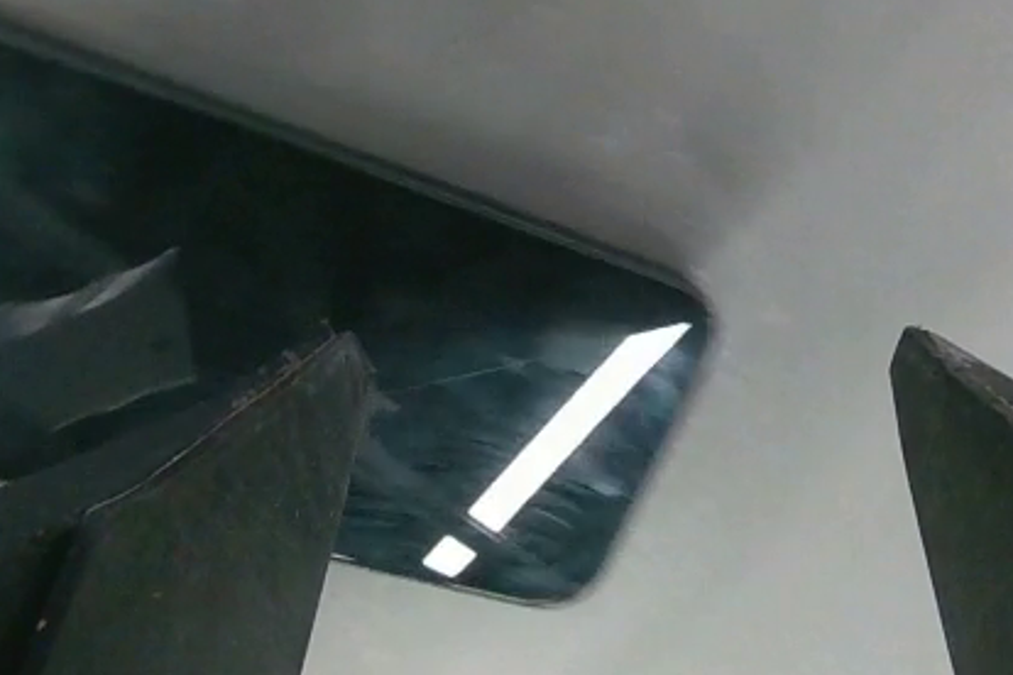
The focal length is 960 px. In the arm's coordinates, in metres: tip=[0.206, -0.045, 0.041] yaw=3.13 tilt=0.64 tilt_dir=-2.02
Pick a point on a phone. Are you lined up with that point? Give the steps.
Phone: pixel (187, 280)
Going straight down, the gripper lands at: (581, 296)
Offset right in the picture ≈ -0.065 m
Offset up in the picture ≈ 0.010 m
Picture right, in the arm's axes = (cos(yaw), sin(yaw)) = (cos(3.13), sin(3.13)) = (-1.000, 0.012)
Picture up, in the arm's axes = (-sin(yaw), cos(yaw)) = (-0.012, -1.000)
Move = offset right × picture right + offset up × picture up = -0.065 × (-1.000, 0.012) + 0.010 × (-0.012, -1.000) = (0.065, -0.011) m
Target = tip + move = (0.206, -0.045) + (0.065, -0.011) = (0.271, -0.056) m
Distance to move = √(0.065² + (-0.011)²) = 0.066 m
Lined up (within 0.02 m)? 0.066 ≥ 0.02, so no
